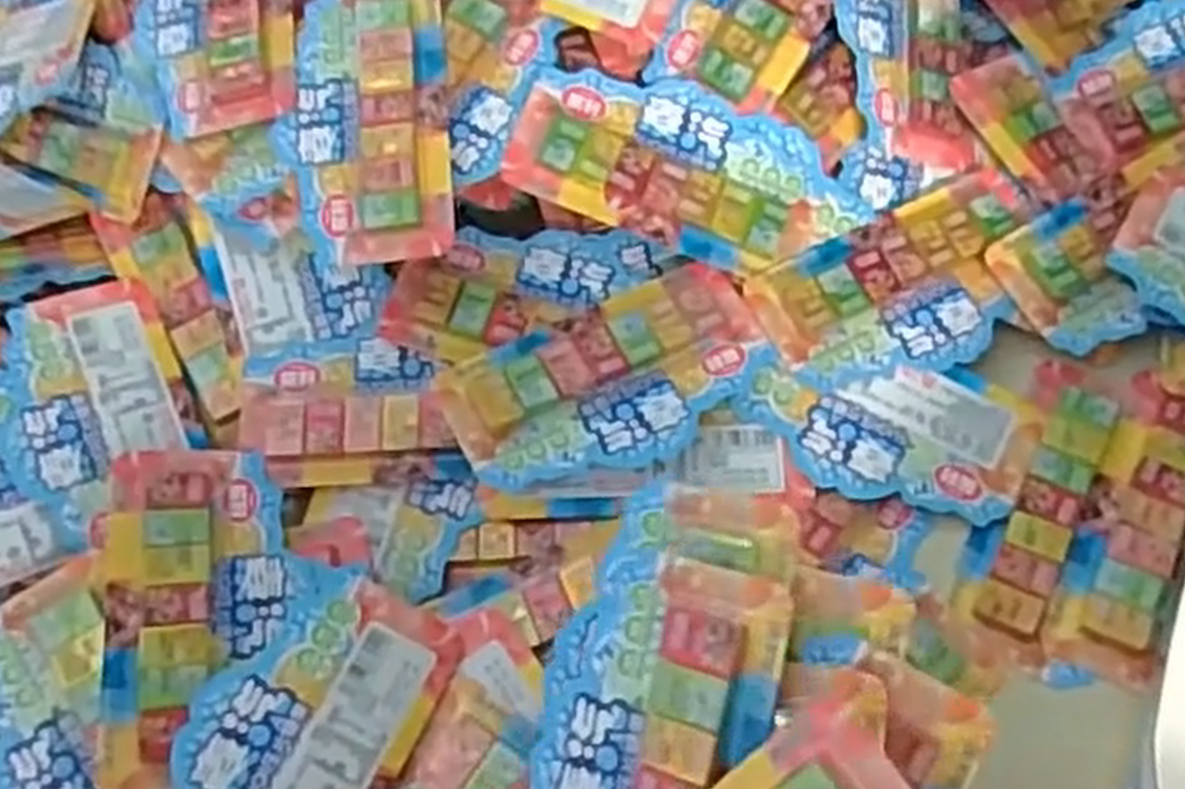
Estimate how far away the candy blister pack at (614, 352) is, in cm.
51.9
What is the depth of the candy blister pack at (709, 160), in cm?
56.1
